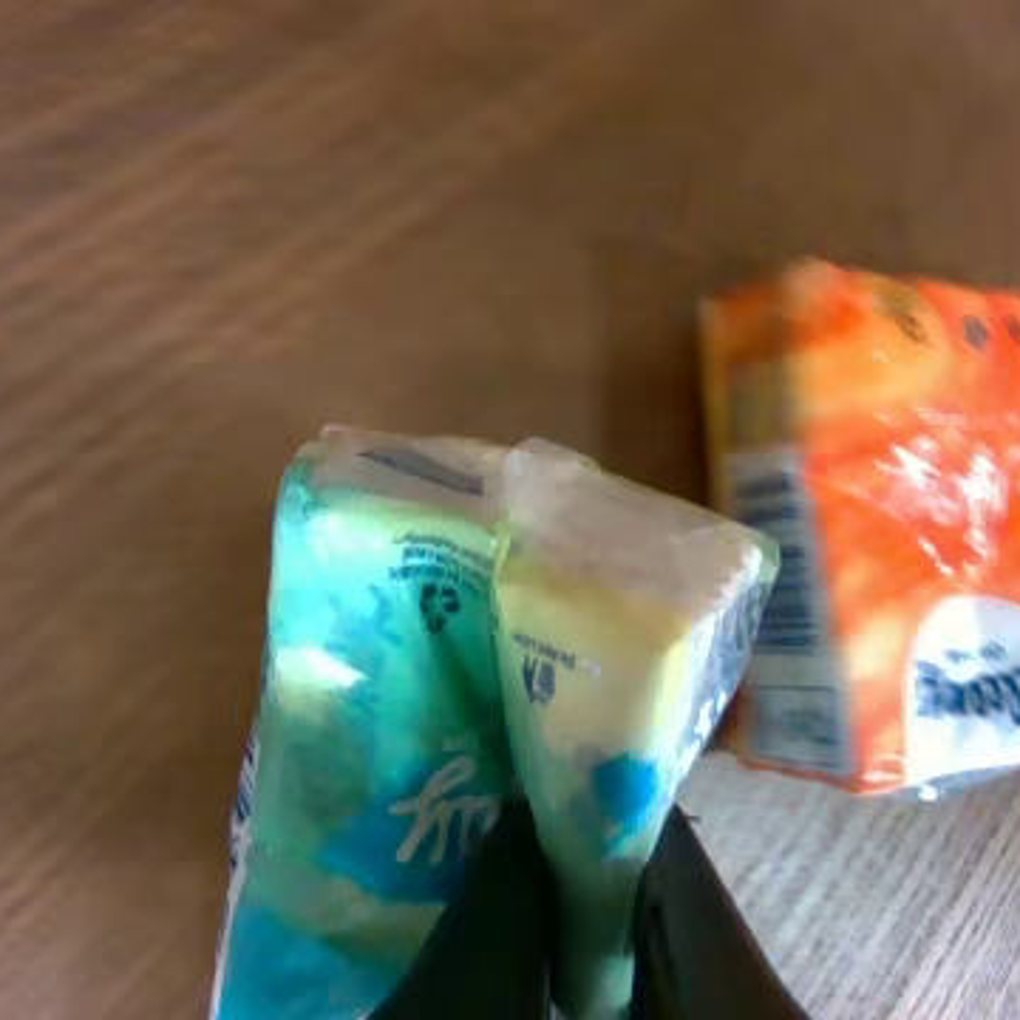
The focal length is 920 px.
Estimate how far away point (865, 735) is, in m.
0.120
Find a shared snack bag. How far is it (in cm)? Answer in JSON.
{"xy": [378, 766], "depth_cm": 8.1}
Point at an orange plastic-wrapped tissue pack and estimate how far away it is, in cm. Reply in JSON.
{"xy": [874, 372], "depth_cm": 12.6}
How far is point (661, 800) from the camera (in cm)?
7.2
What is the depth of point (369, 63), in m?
0.125
